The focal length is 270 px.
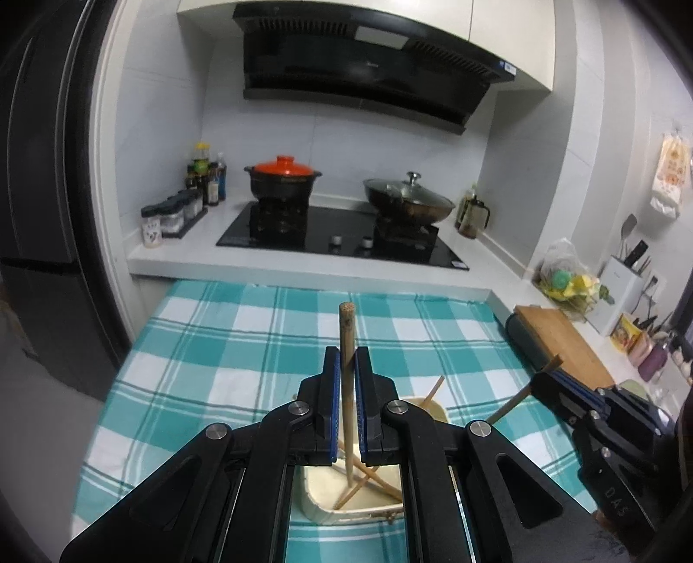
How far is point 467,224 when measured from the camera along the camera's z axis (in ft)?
3.530

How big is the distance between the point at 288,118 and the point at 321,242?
575 mm

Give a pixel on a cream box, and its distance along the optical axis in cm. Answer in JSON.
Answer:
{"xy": [322, 498], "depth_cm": 25.5}

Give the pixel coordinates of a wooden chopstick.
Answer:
(346, 329)

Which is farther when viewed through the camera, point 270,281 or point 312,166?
point 312,166

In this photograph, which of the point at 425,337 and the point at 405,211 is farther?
the point at 405,211

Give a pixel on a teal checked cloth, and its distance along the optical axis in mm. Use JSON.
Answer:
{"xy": [242, 329], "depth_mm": 495}

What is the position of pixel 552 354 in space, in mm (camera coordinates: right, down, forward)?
(455, 149, 441)

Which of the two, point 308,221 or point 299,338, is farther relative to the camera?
point 308,221

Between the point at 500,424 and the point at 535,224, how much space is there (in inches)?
27.75

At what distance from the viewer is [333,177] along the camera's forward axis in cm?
104.8

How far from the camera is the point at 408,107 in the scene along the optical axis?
82.2 cm

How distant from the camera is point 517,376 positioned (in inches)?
19.12

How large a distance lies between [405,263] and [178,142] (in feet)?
2.805

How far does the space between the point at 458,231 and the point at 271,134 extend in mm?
900

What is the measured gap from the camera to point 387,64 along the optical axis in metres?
0.658

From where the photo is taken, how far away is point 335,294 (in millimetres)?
640

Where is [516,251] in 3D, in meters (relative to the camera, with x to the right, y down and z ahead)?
(0.642, -0.132, 0.845)

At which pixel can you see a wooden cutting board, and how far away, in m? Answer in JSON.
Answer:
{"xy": [562, 342], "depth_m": 0.481}

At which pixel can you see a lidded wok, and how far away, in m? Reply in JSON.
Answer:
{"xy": [409, 199], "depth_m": 0.720}

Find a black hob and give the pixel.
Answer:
(342,236)

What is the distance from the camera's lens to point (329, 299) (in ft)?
2.028

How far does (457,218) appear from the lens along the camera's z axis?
115.9 cm
